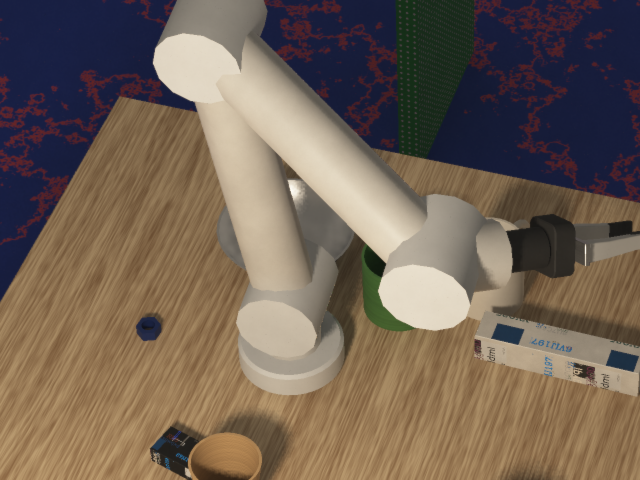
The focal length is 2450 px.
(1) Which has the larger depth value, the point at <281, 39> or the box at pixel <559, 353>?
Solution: point at <281, 39>
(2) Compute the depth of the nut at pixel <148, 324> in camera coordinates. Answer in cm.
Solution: 292
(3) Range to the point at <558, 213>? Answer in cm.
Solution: 303
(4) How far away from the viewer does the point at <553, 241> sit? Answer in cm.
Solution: 252
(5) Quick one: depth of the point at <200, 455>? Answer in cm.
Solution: 270
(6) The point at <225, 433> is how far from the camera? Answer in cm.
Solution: 270
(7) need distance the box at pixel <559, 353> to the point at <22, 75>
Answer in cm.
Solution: 207
